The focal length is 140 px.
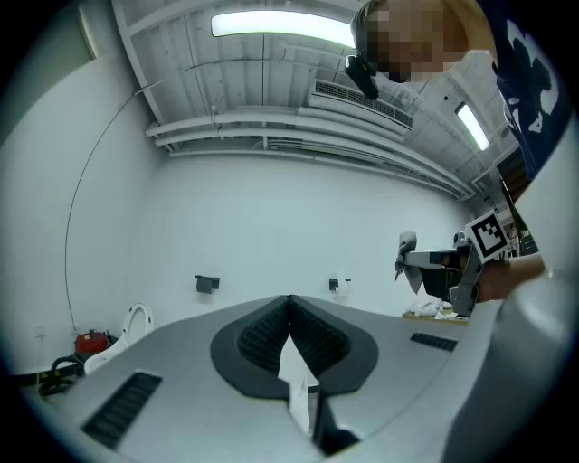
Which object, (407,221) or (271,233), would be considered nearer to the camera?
(271,233)

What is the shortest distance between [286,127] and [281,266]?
5.470 feet

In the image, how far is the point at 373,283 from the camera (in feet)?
4.242

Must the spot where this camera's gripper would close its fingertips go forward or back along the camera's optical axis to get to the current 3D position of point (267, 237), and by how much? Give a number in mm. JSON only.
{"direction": "forward", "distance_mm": 1220}

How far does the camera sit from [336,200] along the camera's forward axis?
157.7 cm

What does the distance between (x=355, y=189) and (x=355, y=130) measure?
73.4cm

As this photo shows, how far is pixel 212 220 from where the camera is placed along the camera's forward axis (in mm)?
1321

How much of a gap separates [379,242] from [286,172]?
1.438 m

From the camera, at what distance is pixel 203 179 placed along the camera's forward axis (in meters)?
1.478

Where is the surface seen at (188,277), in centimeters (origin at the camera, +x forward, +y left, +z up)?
(110.3, 95.9, -45.4)

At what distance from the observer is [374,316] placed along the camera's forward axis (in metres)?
0.064

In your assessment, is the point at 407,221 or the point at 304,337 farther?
the point at 407,221

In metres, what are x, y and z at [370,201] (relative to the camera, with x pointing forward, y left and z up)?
(1.652, -1.098, 0.387)

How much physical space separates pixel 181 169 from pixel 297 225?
5.735ft

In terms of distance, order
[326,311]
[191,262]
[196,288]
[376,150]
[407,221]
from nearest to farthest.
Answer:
[326,311] → [196,288] → [191,262] → [376,150] → [407,221]

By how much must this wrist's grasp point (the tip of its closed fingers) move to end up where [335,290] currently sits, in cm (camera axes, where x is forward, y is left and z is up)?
(106.0, -42.5, -51.2)

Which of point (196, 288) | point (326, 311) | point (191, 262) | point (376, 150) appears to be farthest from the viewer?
point (376, 150)

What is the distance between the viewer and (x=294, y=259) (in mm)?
1285

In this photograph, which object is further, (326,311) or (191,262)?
(191,262)

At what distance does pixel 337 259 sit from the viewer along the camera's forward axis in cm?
133.5

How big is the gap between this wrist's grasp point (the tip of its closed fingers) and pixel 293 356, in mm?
980

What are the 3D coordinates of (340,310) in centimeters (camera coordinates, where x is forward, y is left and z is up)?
(7.8, -3.4, -5.2)

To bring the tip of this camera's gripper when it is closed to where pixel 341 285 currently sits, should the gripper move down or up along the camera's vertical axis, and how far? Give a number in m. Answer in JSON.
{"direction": "down", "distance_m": 0.454}

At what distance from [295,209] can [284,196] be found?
0.196 meters

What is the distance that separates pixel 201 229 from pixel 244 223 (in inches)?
18.36

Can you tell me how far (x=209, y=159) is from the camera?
5.232 feet

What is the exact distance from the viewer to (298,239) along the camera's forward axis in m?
1.361
